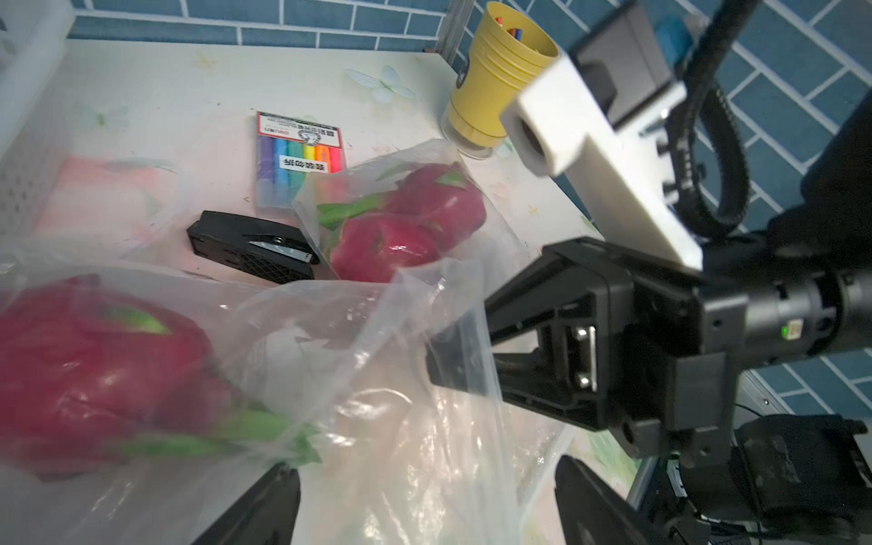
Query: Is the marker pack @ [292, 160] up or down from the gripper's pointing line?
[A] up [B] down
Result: A
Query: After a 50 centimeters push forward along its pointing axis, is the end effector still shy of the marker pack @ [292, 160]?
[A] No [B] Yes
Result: A
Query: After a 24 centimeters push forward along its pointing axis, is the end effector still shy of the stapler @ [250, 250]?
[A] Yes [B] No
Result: B
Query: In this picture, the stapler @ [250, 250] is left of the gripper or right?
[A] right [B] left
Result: B
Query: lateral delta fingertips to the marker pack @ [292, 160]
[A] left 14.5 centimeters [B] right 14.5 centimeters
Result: A
